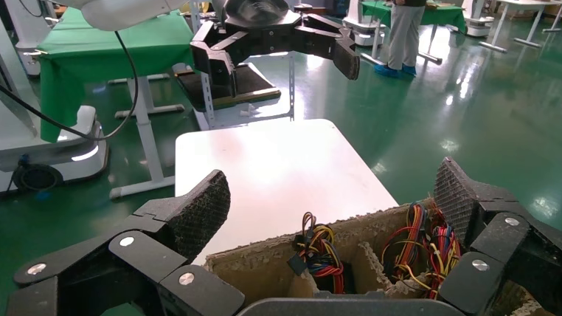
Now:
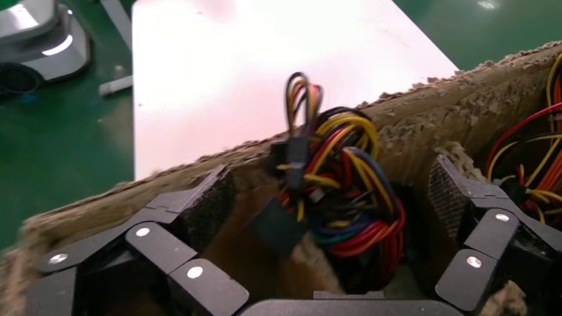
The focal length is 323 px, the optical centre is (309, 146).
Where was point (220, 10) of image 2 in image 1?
[239, 149]
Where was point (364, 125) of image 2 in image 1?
[329, 231]
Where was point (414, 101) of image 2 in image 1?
[349, 223]
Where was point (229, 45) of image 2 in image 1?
[244, 175]
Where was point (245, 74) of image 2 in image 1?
[255, 196]
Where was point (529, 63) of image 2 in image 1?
[396, 211]
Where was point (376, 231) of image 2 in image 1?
[330, 268]
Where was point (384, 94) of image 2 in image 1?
[337, 220]
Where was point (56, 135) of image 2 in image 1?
[60, 230]
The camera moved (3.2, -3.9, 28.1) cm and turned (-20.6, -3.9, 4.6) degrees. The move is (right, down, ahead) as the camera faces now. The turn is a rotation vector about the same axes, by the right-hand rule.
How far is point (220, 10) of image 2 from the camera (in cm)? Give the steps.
Same point in image 1: (239, 149)
Lens distortion: small
Without the rotation = (239, 149) rotated by (20.6, 3.9, -4.6) degrees = (254, 34)
Disparity in x = 254 - 220 = 34 px
Pixels from centre = 254 - 309 = -55 px
Depth = (focal length * move right - pixels from centre * move ahead) / disparity = (323 * 3.2 - (-55) * 28.1) / 34 = (1033.6 - (-1545.5)) / 34 = 2579.1 / 34 = 75.9 cm
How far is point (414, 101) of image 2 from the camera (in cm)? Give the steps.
Same point in image 1: (349, 223)
Lens distortion: small
Without the rotation = (349, 223) rotated by (20.6, 3.9, -4.6) degrees = (372, 101)
Disparity in x = 372 - 414 = -42 px
Pixels from centre = 372 - 309 = 63 px
Depth = (focal length * move right - pixels from centre * move ahead) / disparity = (323 * 3.2 - 63 * 28.1) / (-42) = (1033.6 - 1770.3) / (-42) = -736.7 / (-42) = 17.5 cm
